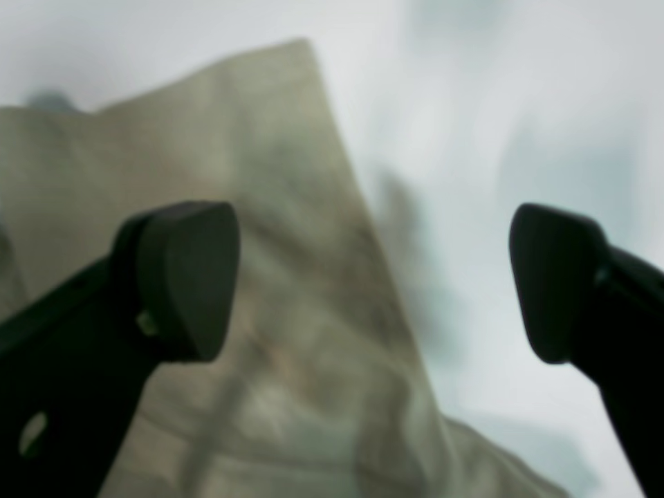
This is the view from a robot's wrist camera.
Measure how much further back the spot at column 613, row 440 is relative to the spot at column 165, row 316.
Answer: 7.7cm
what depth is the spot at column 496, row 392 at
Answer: 15.9cm
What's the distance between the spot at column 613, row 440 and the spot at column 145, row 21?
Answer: 27.7cm
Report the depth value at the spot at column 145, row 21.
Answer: 17.7cm
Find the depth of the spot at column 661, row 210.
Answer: 14.9cm
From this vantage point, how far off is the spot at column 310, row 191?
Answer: 16.9cm
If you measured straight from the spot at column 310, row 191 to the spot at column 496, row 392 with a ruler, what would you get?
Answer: 12.0cm
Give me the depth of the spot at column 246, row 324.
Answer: 16.9cm
